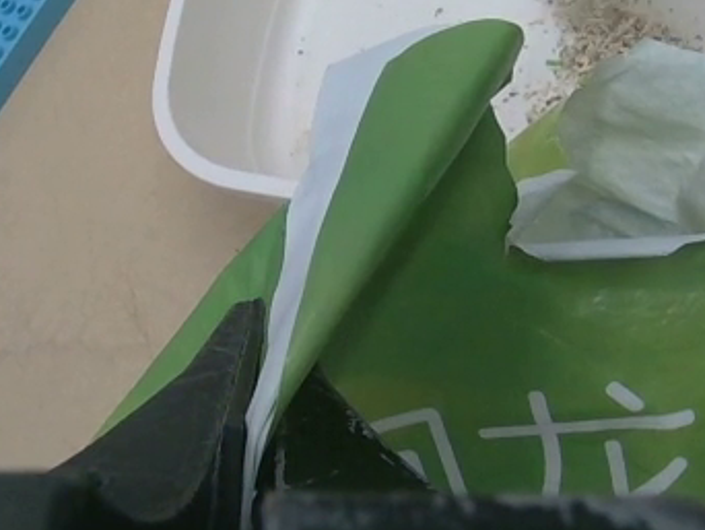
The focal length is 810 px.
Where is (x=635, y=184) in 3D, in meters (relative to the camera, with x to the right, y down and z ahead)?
(0.071, -0.020, 0.203)

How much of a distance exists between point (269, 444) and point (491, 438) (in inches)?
3.17

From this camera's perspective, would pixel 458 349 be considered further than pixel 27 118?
No

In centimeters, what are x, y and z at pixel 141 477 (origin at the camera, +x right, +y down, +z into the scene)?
(-2.0, 2.0, 7.7)

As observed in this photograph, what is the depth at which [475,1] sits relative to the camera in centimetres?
40.8

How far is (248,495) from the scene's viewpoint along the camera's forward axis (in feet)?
0.27

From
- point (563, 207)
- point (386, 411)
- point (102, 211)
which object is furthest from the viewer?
point (102, 211)

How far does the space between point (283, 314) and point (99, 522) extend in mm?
61

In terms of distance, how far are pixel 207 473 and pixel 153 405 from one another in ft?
0.08

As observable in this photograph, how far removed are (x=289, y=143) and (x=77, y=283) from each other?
13.5 centimetres

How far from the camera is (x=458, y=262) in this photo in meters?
0.15

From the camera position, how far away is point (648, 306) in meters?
0.16

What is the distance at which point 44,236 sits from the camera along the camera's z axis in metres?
0.44

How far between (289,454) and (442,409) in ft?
0.24

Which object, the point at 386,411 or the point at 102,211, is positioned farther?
the point at 102,211

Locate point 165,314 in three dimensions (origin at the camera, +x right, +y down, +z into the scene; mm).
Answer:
(-93, 24, 401)

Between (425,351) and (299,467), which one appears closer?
(299,467)

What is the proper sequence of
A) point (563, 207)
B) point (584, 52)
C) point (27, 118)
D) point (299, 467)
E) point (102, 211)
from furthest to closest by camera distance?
point (27, 118)
point (102, 211)
point (584, 52)
point (563, 207)
point (299, 467)

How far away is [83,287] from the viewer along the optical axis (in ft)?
1.38

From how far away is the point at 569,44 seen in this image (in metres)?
0.38

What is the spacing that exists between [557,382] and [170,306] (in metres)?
0.27

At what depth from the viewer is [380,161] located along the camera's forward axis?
0.350 ft

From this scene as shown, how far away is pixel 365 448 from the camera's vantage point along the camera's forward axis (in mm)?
87
